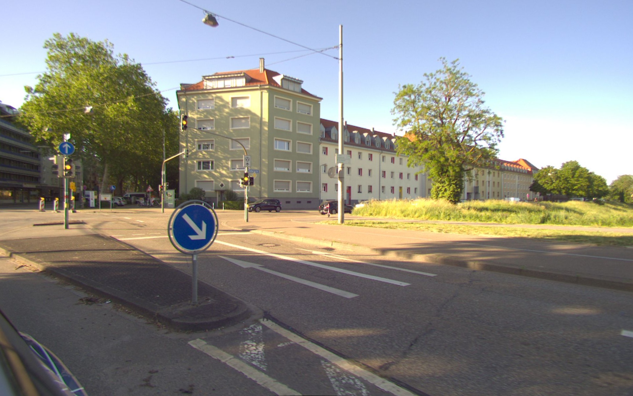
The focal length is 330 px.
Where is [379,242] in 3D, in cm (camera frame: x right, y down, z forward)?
(212, 137, 1023)

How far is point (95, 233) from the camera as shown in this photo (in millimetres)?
9428

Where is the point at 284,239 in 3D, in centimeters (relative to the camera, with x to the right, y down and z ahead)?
(-88, 136, 1075)

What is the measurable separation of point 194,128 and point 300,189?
707 inches

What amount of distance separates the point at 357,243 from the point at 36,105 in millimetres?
42885

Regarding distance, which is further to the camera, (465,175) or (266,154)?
(266,154)

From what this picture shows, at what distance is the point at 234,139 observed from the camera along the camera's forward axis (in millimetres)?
47185

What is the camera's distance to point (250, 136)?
46.1 meters

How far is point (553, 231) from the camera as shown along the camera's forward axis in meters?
11.2

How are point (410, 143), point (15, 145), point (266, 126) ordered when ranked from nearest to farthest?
point (410, 143)
point (266, 126)
point (15, 145)

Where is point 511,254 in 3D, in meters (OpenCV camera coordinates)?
(4.69, 1.32, 7.72)

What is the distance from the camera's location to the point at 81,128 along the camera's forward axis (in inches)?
1609

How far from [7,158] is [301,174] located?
6489 centimetres

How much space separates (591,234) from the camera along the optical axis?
10.1m

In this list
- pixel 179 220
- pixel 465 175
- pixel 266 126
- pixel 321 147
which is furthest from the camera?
pixel 321 147

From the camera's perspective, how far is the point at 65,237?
8.61 meters

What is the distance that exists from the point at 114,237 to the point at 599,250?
12.2 meters

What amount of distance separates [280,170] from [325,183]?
9652mm

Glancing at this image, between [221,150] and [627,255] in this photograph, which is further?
[221,150]

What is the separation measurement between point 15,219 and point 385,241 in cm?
1617

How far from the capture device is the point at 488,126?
32.1 meters

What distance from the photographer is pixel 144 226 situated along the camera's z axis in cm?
1293

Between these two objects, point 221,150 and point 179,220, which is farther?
point 221,150
